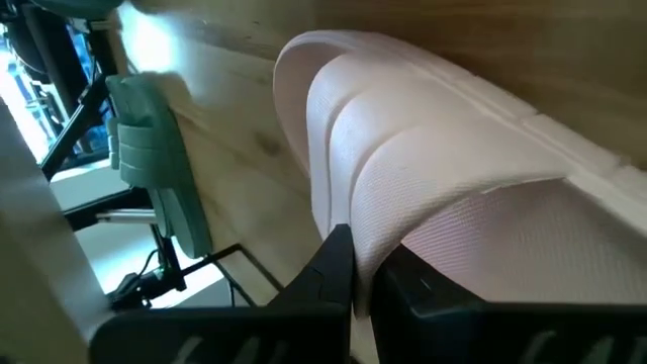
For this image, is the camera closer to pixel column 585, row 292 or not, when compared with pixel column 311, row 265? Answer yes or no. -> No
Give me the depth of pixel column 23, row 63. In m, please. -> 0.703 m or so.
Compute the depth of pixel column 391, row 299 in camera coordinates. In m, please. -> Somewhere near 0.069 m.
